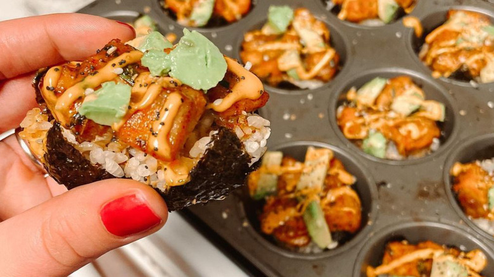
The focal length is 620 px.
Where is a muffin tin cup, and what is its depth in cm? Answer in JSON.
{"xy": [358, 186], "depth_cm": 28.5}
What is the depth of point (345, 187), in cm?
27.9
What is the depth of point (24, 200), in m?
0.253
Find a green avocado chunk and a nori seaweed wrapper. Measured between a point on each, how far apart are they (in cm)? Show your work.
Green avocado chunk: at (197, 61), depth ≈ 17.7 cm
Nori seaweed wrapper: at (200, 185), depth ≈ 18.6 cm
Difference across the image ≈ 3.6 cm
Depth difference = 18.6 − 17.7 = 0.9 cm
Total distance = √(difference across the image² + depth difference²) = √(3.6² + 0.9²) = 3.7 cm
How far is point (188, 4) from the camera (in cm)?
35.1
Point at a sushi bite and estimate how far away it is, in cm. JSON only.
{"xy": [151, 118], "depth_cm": 17.4}
